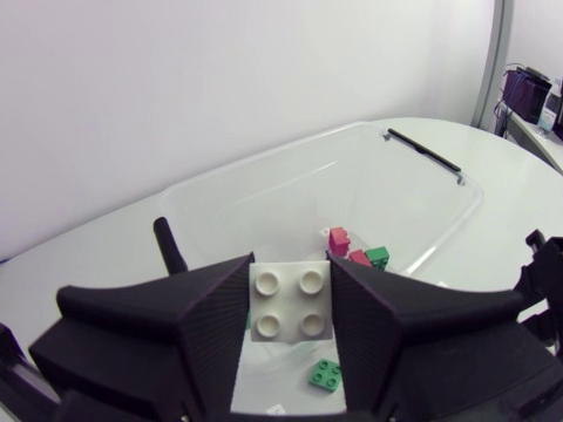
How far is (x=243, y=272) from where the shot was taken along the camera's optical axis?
9.0 centimetres

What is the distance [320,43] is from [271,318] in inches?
23.54

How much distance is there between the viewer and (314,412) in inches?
9.05

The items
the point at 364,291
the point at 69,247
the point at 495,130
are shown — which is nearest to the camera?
the point at 364,291

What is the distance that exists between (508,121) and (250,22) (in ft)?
4.287

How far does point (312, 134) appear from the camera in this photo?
662mm

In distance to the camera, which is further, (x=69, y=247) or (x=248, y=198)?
(x=69, y=247)

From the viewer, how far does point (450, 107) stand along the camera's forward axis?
3.184ft

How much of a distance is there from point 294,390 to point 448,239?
226 millimetres

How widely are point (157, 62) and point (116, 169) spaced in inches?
8.71

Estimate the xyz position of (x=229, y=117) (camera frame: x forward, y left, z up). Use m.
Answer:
(0.521, 0.110, 0.192)

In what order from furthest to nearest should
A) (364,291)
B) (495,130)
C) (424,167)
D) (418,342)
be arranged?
1. (495,130)
2. (424,167)
3. (364,291)
4. (418,342)

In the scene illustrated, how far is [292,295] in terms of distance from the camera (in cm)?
9.7

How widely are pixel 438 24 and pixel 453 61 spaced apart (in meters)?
0.229

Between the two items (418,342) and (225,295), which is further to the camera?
(225,295)

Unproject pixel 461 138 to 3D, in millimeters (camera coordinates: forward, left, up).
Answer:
(653, -548, 210)

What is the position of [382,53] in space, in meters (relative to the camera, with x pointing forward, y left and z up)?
(0.612, -0.285, 0.439)

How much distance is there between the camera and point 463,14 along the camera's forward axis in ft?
2.160

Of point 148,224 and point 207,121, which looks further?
point 207,121

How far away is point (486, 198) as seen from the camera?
457mm

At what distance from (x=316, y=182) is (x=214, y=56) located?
32.0cm

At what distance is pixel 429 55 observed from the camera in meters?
0.709

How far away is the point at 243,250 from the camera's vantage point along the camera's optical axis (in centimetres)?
31.7
